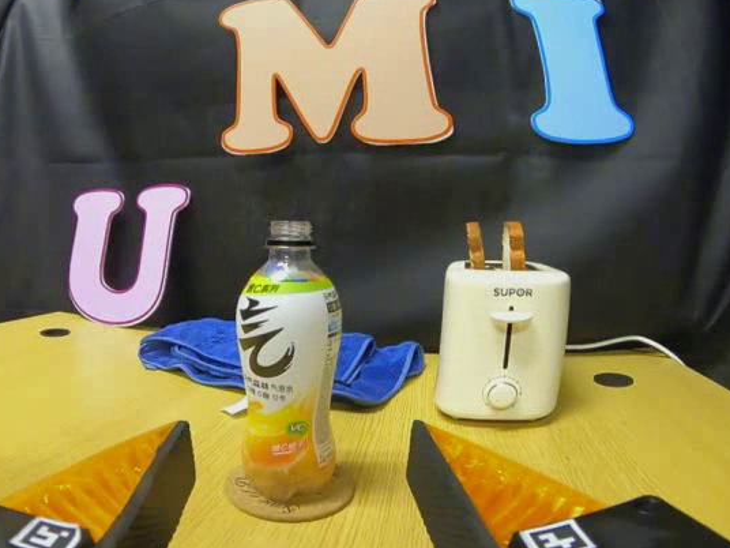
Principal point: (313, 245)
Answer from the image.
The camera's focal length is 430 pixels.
[request] Provide the 3D position vector of the bottle in the camera's frame, axes x right, y forward, z up, in cm.
[reply] (-1.2, 23.7, -3.7)
[request] Determine the vector, in cm, from the camera's origin to the white toaster, with components along x right, y forward, z up.
[reply] (17.9, 36.7, -6.2)
